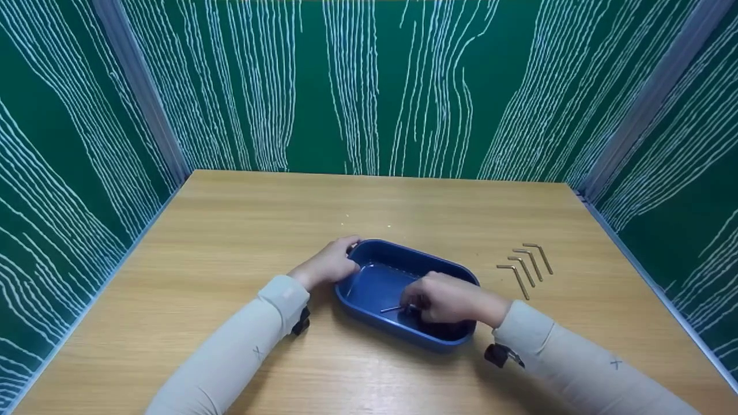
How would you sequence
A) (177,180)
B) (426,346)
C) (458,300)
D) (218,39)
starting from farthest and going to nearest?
(177,180)
(218,39)
(426,346)
(458,300)

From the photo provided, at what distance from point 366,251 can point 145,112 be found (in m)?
0.661

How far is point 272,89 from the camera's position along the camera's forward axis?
0.744m

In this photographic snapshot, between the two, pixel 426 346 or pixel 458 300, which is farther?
pixel 426 346

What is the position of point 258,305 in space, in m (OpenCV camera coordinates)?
(-0.141, 0.138, 0.442)

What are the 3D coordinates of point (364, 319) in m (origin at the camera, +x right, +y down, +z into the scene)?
(0.017, 0.203, 0.561)

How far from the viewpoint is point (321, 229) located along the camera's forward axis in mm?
723

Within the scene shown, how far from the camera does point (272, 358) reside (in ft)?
1.667

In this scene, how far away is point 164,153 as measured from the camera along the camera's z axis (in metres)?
0.843

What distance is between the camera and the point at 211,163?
0.899 metres

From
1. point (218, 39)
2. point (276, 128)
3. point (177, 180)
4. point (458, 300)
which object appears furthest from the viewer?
point (177, 180)

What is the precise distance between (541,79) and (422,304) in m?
0.585

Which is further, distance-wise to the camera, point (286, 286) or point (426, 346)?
point (426, 346)

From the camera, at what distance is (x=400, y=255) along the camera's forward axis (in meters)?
0.602

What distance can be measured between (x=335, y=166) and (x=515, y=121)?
0.490 meters

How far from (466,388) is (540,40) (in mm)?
698

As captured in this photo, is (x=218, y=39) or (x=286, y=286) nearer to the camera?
(x=286, y=286)

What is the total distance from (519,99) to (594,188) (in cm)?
38.2

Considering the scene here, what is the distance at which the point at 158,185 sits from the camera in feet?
2.785

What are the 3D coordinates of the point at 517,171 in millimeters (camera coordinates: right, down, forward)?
(472, -111, 885)

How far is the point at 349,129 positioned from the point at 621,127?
0.698 metres

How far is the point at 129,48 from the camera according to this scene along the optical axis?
68.0cm

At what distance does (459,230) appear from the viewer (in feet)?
2.409
